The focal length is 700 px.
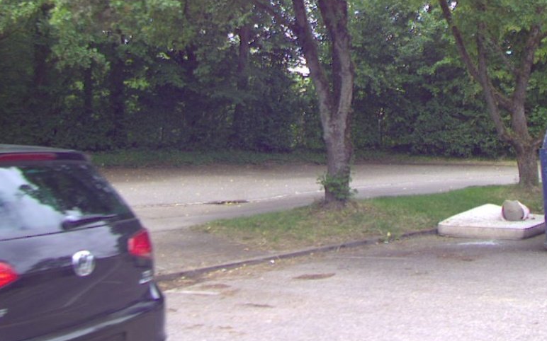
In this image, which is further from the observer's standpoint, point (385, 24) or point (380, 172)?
point (385, 24)

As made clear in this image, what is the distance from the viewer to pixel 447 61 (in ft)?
87.8

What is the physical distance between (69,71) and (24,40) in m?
3.88

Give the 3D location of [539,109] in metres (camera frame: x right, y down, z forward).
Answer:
(9.71, -2.16, 25.74)

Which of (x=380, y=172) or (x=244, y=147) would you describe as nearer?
(x=380, y=172)

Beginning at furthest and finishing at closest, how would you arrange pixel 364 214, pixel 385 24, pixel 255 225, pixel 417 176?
pixel 385 24
pixel 417 176
pixel 364 214
pixel 255 225

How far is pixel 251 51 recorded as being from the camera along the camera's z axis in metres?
31.1

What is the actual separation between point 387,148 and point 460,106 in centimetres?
373

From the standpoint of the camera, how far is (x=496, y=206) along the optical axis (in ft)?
39.8

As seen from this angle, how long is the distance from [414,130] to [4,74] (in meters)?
16.4

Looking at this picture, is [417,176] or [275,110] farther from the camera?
[275,110]

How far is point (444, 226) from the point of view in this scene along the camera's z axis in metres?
10.9

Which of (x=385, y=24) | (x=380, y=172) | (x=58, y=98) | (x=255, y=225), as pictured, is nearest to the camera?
(x=255, y=225)

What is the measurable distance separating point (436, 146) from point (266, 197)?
13.5 m

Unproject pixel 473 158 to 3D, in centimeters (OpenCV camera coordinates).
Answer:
(751, -45, 2656)

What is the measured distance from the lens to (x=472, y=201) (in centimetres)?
1274

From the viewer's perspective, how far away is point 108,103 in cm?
2582

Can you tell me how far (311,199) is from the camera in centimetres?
1462

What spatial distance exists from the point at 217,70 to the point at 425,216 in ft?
51.9

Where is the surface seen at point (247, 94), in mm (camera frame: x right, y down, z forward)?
(-928, -2643, 25099)

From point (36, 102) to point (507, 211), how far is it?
59.5 ft

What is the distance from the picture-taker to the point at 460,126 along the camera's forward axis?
26.8 metres

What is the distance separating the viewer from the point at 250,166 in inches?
1021
